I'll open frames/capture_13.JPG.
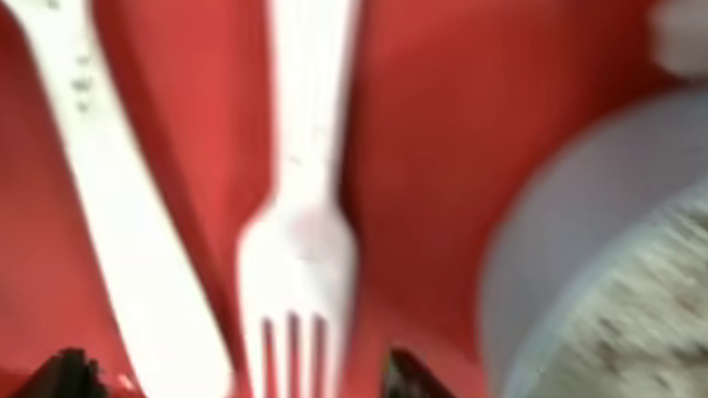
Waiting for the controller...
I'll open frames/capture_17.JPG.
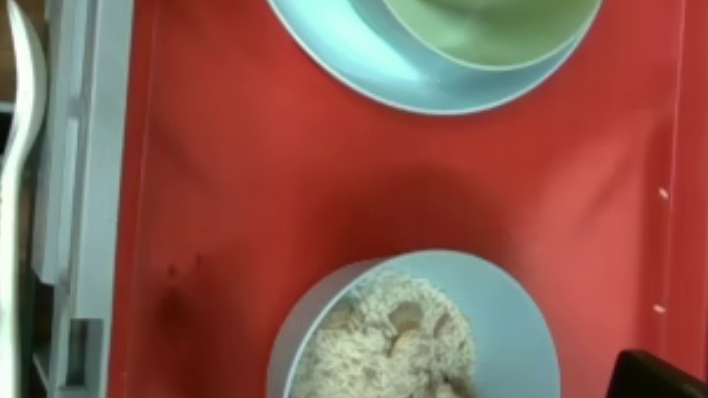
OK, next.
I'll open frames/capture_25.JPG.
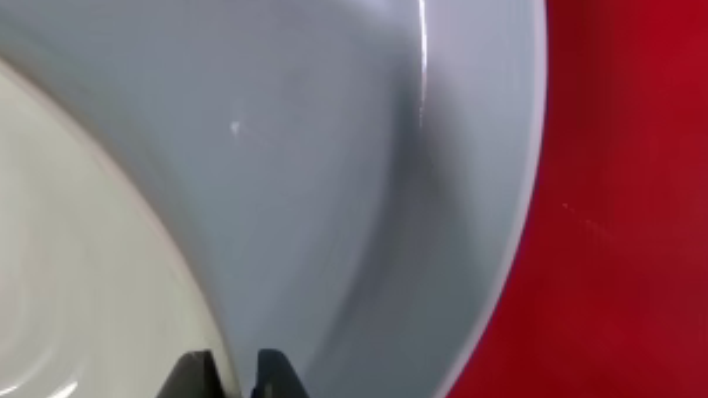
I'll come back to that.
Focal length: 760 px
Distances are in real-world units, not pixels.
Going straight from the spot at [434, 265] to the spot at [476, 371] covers 0.024 m.
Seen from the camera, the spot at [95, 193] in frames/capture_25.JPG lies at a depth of 0.119 m.
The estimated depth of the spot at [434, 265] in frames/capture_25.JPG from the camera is 0.125 m.
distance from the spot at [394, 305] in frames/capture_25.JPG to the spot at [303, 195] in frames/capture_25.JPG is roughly 0.023 m
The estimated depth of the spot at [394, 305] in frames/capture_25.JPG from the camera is 0.127 m.
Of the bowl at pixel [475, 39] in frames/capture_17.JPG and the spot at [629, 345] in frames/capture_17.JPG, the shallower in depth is the bowl at pixel [475, 39] in frames/capture_17.JPG.
